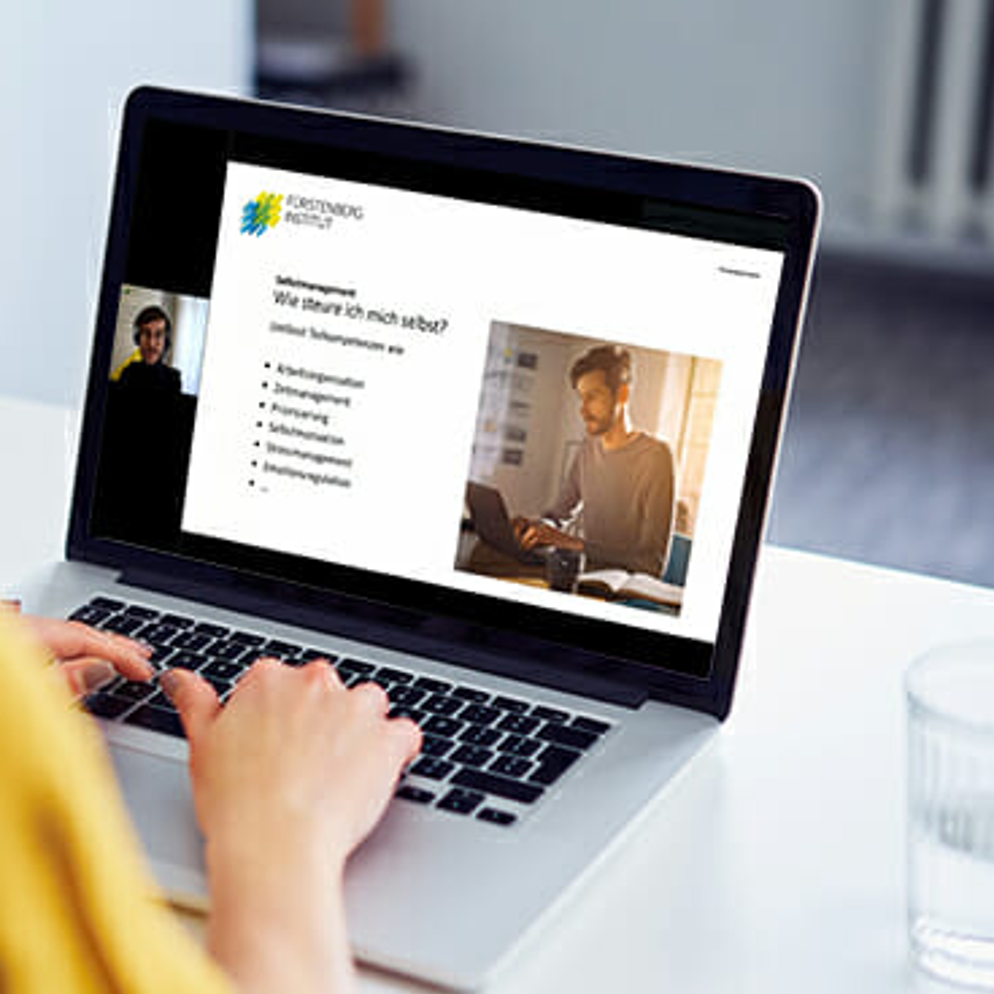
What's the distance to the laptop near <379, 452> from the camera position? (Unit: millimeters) roughly 1406 mm
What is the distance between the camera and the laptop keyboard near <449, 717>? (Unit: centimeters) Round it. roughly 135 cm
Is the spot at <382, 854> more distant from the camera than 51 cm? yes
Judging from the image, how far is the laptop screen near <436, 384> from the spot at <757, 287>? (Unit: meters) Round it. roughly 0.15 m
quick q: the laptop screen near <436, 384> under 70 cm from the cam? no
